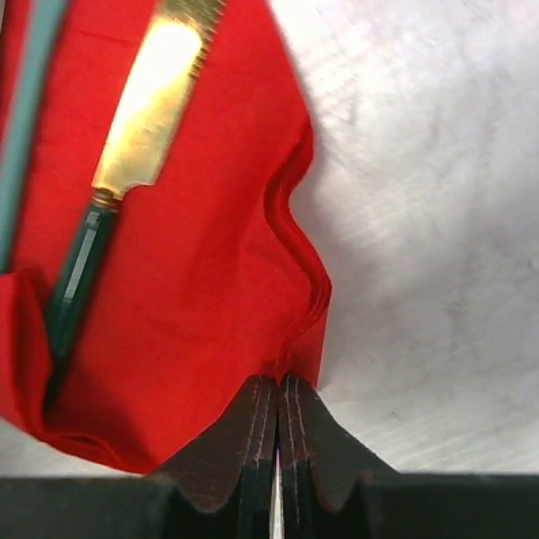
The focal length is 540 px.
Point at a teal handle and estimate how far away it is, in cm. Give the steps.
Position in the image: (72, 293)
Endpoints: (53, 294), (87, 306)
Size in pixels = √((87 - 53)² + (306 - 294)²) = 36 px
Actual size ≈ 1.1 cm
Distance from the camera = focal length · actual size / size in pixels = 540 · 1.1 / 36 = 16.5 cm
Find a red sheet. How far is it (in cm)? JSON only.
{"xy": [211, 297], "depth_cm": 16.9}
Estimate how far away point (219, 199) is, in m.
0.16
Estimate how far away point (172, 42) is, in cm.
14.7
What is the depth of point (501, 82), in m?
0.14
